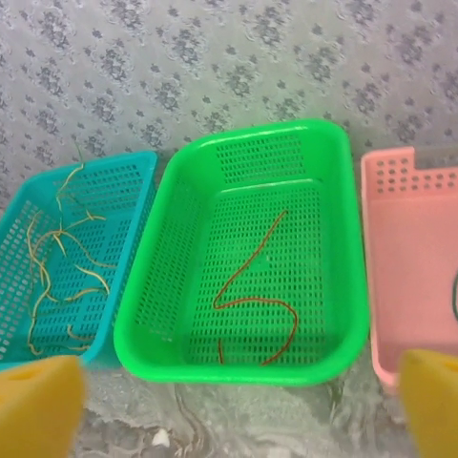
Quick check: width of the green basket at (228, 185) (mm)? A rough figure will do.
Approx. 264 mm
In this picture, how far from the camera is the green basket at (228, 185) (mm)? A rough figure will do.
Approx. 625 mm
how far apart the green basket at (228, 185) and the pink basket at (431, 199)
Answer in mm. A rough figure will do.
Approx. 306 mm
